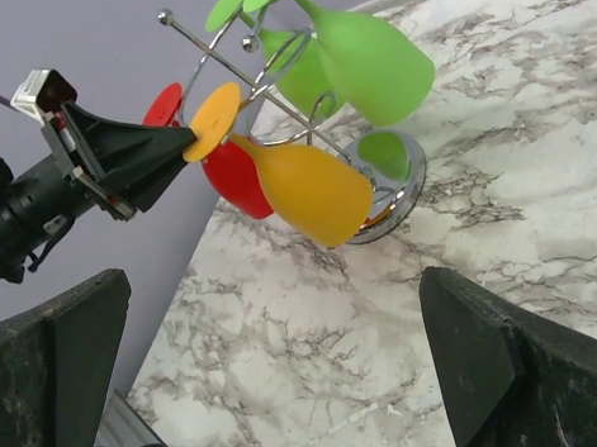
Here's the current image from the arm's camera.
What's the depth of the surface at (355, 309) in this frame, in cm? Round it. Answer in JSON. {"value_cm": 53}
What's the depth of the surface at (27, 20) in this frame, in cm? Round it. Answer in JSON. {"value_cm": 70}
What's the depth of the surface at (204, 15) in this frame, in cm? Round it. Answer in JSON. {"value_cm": 87}
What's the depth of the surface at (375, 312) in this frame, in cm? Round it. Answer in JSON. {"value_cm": 52}
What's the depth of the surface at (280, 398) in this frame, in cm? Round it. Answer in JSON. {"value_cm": 56}
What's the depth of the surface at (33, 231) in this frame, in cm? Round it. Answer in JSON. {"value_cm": 40}
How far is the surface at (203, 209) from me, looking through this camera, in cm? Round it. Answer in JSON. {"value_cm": 89}
